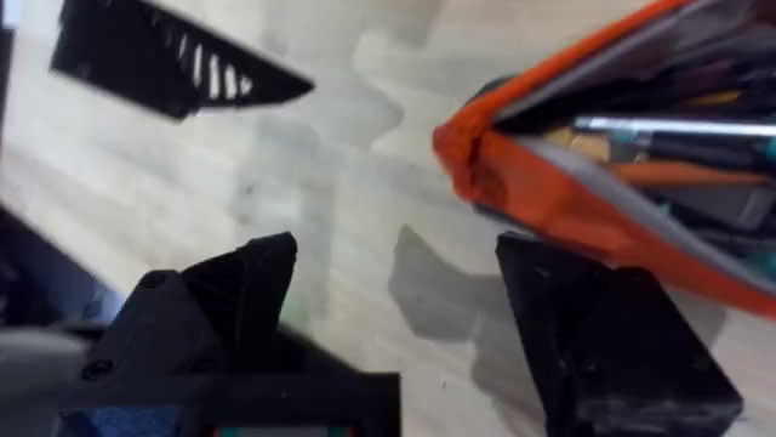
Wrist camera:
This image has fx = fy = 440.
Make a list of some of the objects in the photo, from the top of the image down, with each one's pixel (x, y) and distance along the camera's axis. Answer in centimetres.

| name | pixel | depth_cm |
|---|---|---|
| silver pen | [655, 125] | 18.4 |
| orange pencil case | [574, 202] | 17.2 |

